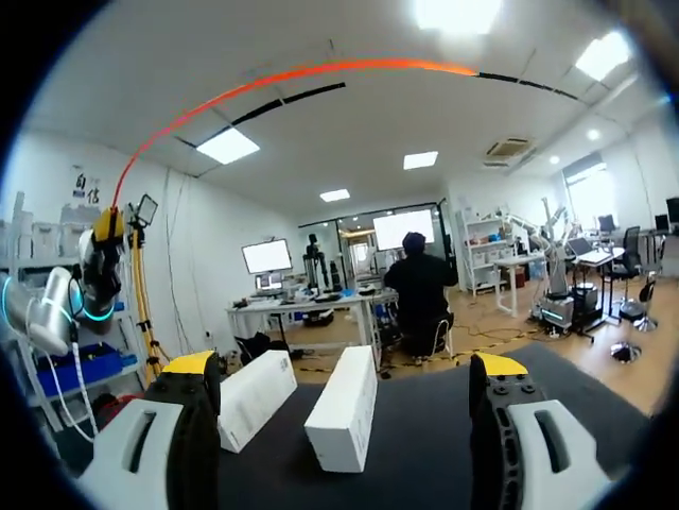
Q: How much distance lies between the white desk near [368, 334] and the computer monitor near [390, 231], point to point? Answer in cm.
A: 107
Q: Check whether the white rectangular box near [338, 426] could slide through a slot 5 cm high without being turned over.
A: No
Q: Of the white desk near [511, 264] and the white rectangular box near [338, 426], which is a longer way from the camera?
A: white desk
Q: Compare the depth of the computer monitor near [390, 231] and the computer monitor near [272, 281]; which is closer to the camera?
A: computer monitor near [390, 231]
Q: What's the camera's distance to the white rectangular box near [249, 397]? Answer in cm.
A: 35
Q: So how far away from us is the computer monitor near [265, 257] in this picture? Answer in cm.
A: 259
